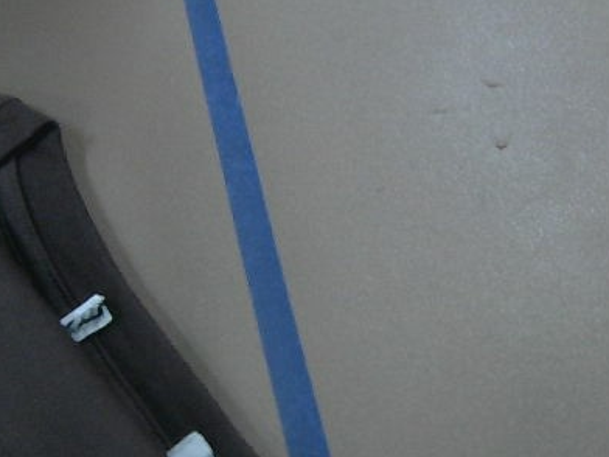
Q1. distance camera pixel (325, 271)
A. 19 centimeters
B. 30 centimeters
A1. A. 19 centimeters

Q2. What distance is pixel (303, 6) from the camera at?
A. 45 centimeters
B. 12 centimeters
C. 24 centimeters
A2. C. 24 centimeters

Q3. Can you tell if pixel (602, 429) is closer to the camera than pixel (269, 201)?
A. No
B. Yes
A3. B. Yes

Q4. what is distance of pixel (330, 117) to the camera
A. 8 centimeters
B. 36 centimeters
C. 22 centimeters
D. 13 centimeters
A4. C. 22 centimeters

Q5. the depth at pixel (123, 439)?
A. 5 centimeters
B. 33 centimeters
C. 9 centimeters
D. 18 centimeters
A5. D. 18 centimeters

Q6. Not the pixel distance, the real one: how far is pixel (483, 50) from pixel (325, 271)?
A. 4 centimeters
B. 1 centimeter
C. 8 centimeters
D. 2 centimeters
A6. C. 8 centimeters

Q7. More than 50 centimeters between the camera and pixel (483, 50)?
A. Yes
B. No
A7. B. No

